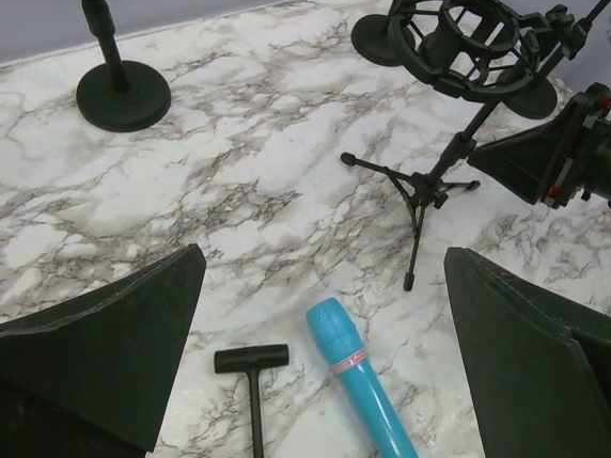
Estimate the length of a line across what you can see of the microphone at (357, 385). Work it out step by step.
Physical size ≈ 3.2 cm
Edges: (347, 391), (376, 375)
Size in the image = sqrt((376 - 347)^2 + (391 - 375)^2) = 33 px
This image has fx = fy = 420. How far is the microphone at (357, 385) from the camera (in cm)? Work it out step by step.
Depth = focal length * physical size / size in the image = 420 * 3.2 / 33 = 40.7 cm
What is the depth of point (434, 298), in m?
0.50
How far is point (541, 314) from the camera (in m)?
0.08
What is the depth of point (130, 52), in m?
0.57
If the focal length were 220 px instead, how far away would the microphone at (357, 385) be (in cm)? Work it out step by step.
Depth = focal length * physical size / size in the image = 220 * 3.2 / 33 = 21.3 cm
